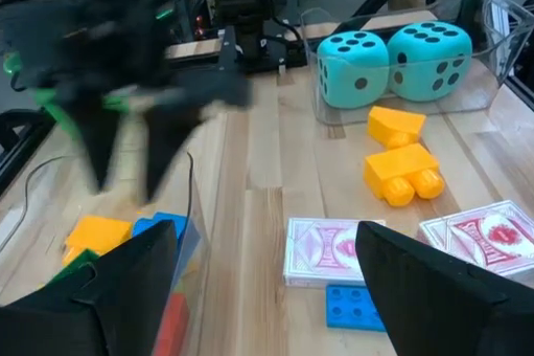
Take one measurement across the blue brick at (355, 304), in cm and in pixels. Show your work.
Real span ≈ 3.3 cm
Opposite edges: (354, 328), (357, 287)
Span in the image = sqrt((357 - 354)^2 + (328 - 287)^2) = 41 px
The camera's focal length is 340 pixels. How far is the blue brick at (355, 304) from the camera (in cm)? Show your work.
Depth = focal length * real span / span in the image = 340 * 3.3 / 41 = 27.4 cm
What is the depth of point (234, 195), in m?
0.41
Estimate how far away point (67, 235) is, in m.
0.41
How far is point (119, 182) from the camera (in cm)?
45.9
